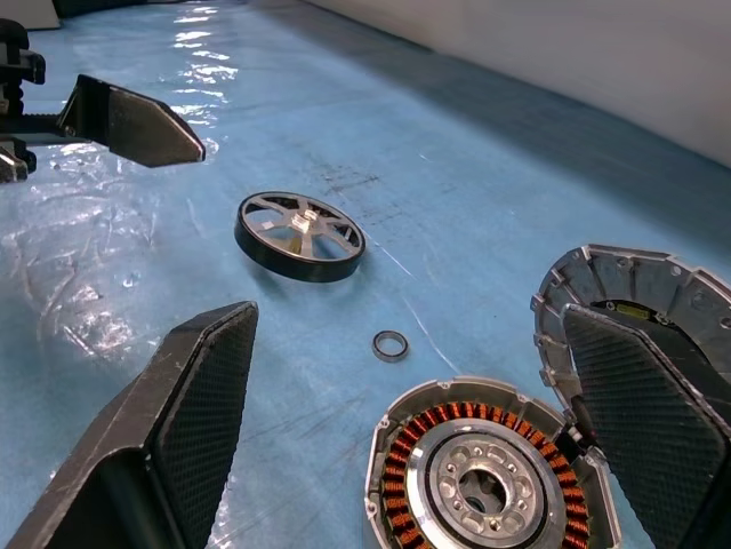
pixel column 218, row 176 distance to camera: 0.400 metres.
est. distance pixel column 218, row 176 to pixel column 137, row 95: 0.208 metres.
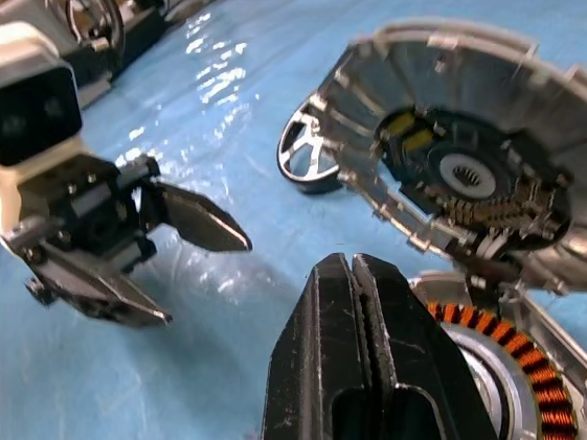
pixel column 117, row 260 distance to camera: 0.212 metres.
est. distance pixel column 473, row 73 to pixel column 511, row 293: 0.083 metres.
